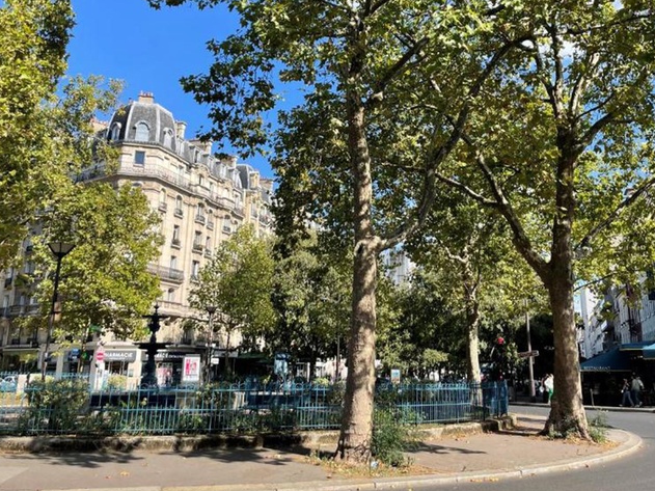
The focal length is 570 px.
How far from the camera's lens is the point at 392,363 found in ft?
131

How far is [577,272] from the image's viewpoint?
21.2 meters

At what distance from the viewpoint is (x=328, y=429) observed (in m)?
13.0

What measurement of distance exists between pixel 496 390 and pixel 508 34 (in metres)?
10.5

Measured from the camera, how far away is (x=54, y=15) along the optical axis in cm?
1760

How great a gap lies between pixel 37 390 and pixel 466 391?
10201 mm

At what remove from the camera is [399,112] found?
13583 mm

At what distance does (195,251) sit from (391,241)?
144 feet

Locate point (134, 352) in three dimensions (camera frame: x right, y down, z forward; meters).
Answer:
(-11.32, 6.29, 34.92)

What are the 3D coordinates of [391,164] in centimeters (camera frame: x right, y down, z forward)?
(157, -196, 1378)

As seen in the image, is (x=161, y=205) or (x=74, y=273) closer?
(x=74, y=273)

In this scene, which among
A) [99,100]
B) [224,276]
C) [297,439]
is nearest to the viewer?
[297,439]

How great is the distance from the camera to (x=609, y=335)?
71.6 meters

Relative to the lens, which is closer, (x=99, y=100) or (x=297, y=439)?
(x=297, y=439)

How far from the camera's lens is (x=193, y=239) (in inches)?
2074

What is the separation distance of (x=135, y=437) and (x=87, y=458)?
110 centimetres

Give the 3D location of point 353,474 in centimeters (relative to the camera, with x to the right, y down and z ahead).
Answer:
(43, 372, 937)

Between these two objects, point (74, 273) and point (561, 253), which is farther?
point (74, 273)

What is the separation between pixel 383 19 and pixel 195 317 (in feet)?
139

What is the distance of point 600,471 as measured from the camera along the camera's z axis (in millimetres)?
10057

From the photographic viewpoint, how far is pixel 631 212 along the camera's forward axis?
1582 centimetres

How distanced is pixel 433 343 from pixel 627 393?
14746 mm

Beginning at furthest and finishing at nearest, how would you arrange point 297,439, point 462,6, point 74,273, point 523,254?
point 74,273 > point 523,254 > point 297,439 > point 462,6
